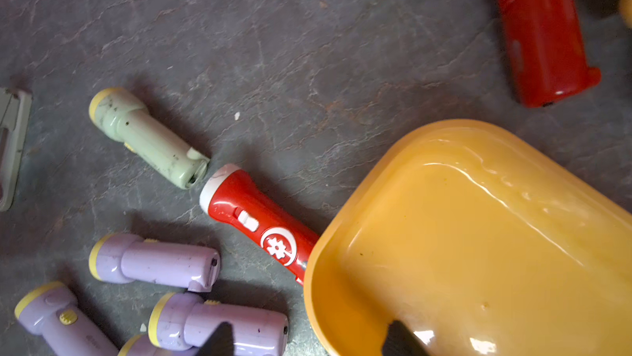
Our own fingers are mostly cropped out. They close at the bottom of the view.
| fingertips → the red flashlight at (261, 223) | 13 cm |
